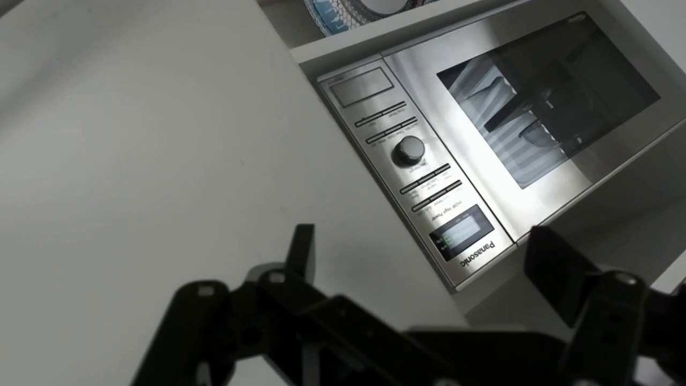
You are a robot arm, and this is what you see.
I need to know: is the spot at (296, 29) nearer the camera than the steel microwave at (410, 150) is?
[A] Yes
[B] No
[B] No
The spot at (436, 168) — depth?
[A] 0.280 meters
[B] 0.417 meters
[B] 0.417 meters
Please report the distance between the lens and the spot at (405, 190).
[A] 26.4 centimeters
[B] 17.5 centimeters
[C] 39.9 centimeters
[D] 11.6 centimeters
[C] 39.9 centimeters
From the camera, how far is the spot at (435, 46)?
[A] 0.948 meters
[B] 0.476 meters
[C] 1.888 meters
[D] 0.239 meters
[B] 0.476 meters
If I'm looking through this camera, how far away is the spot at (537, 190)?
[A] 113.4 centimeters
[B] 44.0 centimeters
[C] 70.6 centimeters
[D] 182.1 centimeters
[B] 44.0 centimeters
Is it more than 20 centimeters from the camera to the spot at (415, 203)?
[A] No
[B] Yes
[B] Yes
